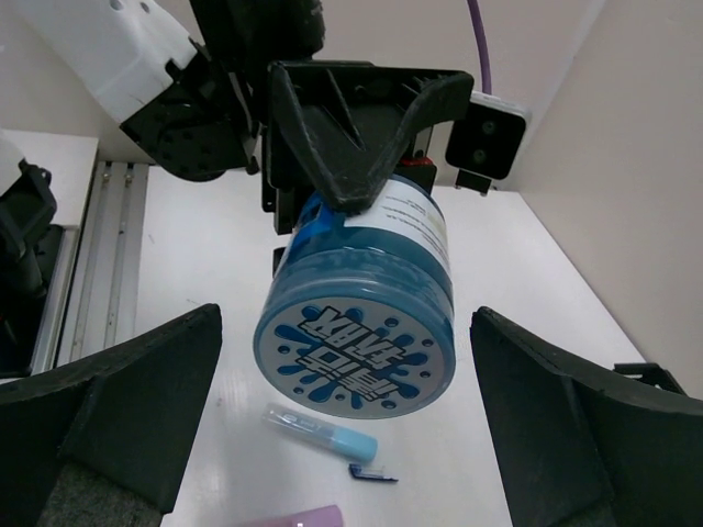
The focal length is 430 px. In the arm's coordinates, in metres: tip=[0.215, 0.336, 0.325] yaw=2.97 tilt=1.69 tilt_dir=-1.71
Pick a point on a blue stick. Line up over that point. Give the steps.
Blue stick: pixel (324, 430)
Spot straight below the gripper: (344, 315)
Offset right in the image ≈ 0.051 m (measured parallel to the ground, though from here the point appears left of the landing spot)
Offset up in the image ≈ 0.100 m (measured parallel to the ground, though from here the point appears below the landing spot)
Image right, in the arm's axes = (cos(yaw), sin(yaw)) = (cos(2.97), sin(2.97)) = (-0.985, 0.171)
Image up, in the arm's axes = (-sin(yaw), cos(yaw)) = (-0.171, -0.985)
Move = offset right * image right + offset up * image up = 0.051 * (-0.985, 0.171) + 0.100 * (-0.171, -0.985) = (-0.067, -0.090) m
Goal = tip + move = (0.215, 0.336) + (-0.067, -0.090) = (0.148, 0.246) m
Distance to move = sqrt((-0.067)^2 + (-0.090)^2) = 0.112 m
Already lined up (within 0.02 m)? 0.112 >= 0.02, so no
